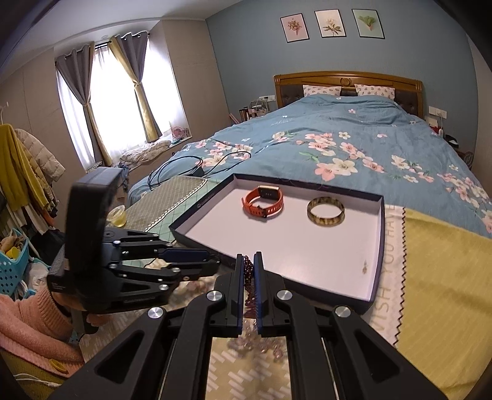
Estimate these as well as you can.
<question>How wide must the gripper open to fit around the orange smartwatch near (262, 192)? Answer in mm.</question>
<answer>Approx. 71 mm</answer>
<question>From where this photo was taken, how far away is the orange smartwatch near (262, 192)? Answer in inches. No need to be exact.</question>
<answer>Approx. 14 in</answer>
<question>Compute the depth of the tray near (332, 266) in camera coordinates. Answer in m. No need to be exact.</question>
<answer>Approx. 0.21 m</answer>
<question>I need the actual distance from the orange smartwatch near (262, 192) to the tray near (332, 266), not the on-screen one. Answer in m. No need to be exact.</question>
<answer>Approx. 0.19 m</answer>
